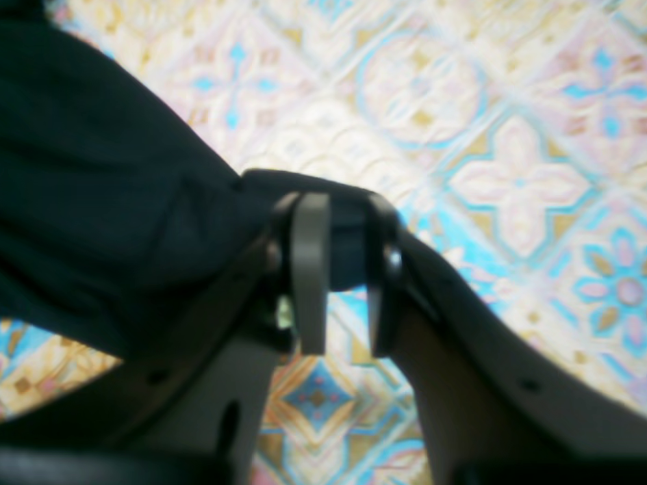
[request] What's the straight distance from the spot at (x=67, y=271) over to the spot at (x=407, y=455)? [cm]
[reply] 20.8 cm.
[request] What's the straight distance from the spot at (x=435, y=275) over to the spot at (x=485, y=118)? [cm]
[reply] 19.5 cm.
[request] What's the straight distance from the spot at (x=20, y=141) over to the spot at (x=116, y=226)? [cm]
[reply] 7.5 cm.
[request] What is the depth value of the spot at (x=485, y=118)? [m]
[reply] 0.237 m.
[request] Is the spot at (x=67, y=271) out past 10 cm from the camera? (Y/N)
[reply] Y.
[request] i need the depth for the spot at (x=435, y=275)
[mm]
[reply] 82 mm.
